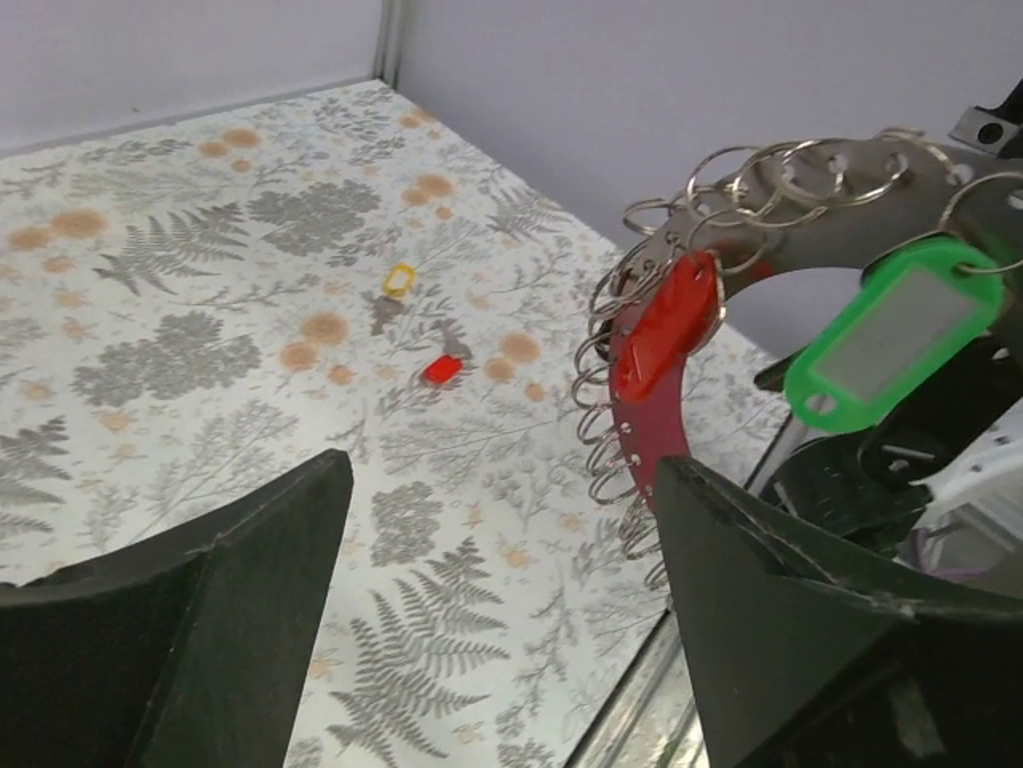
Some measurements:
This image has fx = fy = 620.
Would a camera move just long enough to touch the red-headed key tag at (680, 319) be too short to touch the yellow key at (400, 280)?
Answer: yes
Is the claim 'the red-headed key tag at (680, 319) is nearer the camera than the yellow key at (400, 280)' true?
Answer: yes
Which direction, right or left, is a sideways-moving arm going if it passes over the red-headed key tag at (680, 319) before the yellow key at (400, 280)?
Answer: left
